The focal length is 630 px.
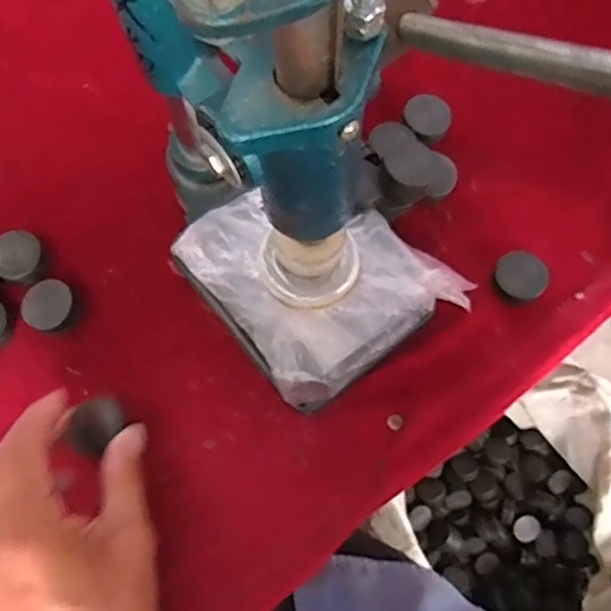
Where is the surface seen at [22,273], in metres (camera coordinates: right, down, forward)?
(-0.182, -0.021, 0.404)

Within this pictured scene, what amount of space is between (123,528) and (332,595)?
0.237 meters

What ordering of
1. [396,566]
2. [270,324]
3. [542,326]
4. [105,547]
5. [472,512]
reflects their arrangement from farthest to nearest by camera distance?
1. [472,512]
2. [396,566]
3. [542,326]
4. [270,324]
5. [105,547]

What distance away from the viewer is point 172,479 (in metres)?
0.375

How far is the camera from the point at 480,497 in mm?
768

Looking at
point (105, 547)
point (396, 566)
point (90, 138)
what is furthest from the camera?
point (396, 566)

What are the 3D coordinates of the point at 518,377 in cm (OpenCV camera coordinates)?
(13.4, 4.5, 39.4)

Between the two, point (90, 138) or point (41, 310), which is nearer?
point (41, 310)

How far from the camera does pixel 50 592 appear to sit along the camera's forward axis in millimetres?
271

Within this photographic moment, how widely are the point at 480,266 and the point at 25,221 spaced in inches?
12.32

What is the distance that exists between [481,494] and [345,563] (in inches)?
12.54

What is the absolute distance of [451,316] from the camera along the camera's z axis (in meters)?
0.395

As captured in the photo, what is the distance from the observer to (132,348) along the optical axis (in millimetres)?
406

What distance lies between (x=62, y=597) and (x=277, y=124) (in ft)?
0.721

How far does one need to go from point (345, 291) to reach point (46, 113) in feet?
0.893

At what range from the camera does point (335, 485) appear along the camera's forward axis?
1.225ft

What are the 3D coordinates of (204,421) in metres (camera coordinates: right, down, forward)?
(-0.062, 0.072, 0.386)

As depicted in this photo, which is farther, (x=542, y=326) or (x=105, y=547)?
(x=542, y=326)

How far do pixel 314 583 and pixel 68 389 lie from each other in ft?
0.830

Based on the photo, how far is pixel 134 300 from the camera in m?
0.416

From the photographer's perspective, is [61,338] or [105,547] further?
[61,338]

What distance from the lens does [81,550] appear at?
0.921 feet

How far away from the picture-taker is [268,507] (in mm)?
369
